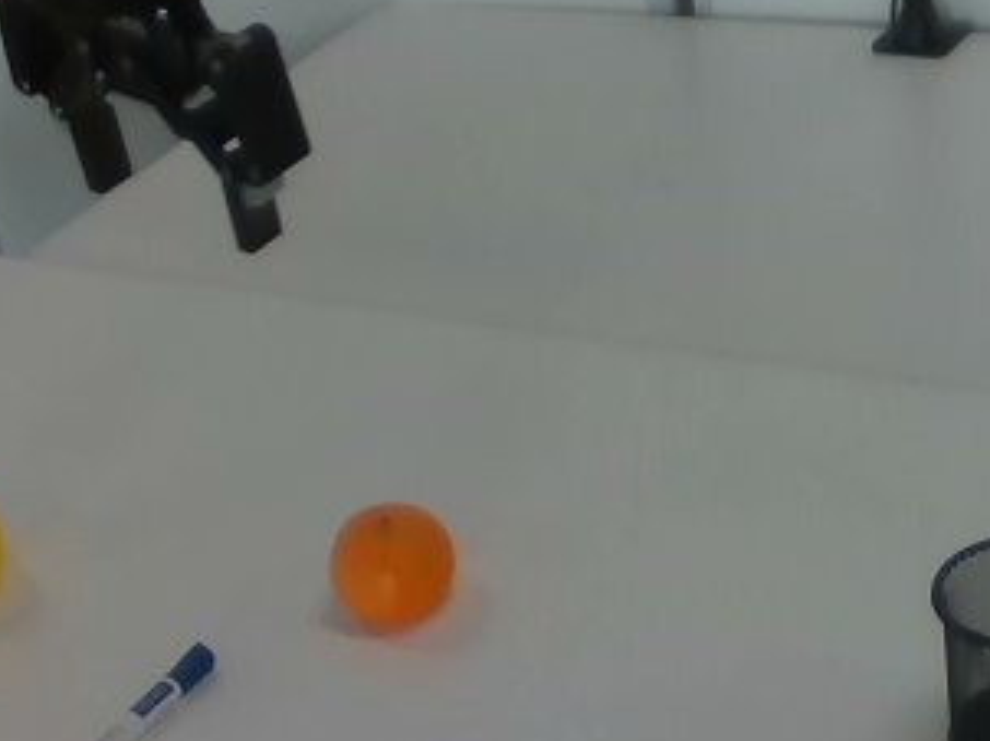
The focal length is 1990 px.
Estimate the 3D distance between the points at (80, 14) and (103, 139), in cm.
11.6
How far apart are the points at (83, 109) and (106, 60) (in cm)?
5.4
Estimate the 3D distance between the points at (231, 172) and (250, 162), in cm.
1.7
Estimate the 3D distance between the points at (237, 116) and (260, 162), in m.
0.02
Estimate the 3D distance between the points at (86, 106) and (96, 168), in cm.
2.9
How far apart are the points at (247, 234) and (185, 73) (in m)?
0.08
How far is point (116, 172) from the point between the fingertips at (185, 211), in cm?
4.4
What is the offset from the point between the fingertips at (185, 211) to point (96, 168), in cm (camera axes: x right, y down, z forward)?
-4.1, -2.0, 0.8
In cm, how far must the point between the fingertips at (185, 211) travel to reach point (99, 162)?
4.7
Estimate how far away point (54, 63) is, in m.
0.88
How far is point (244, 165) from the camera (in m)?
0.81
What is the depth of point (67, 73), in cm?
83.9
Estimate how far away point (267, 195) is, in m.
0.84
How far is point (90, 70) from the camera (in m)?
0.83
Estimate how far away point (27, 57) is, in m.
0.86
